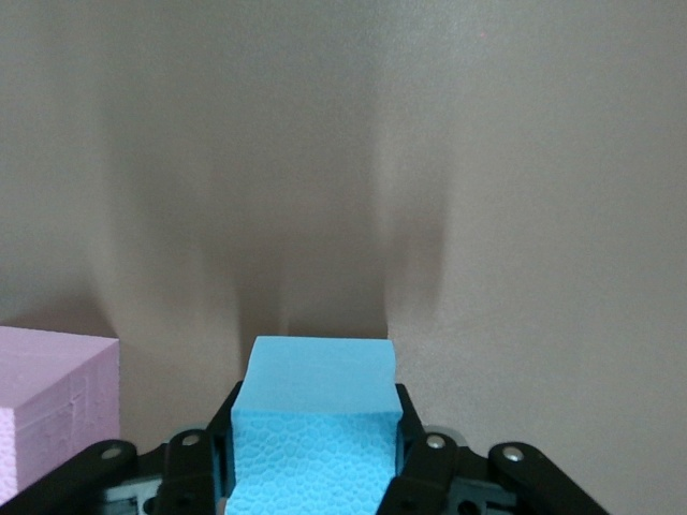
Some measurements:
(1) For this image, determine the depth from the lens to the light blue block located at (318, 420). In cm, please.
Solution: Estimated at 13 centimetres.
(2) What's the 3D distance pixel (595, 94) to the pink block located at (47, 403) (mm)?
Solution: Close to 242 millimetres.
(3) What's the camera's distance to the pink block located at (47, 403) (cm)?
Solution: The depth is 15 centimetres.
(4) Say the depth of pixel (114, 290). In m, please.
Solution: 0.19 metres or so.
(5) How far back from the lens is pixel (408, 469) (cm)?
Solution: Roughly 10 centimetres.
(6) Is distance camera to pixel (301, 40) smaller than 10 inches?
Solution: Yes
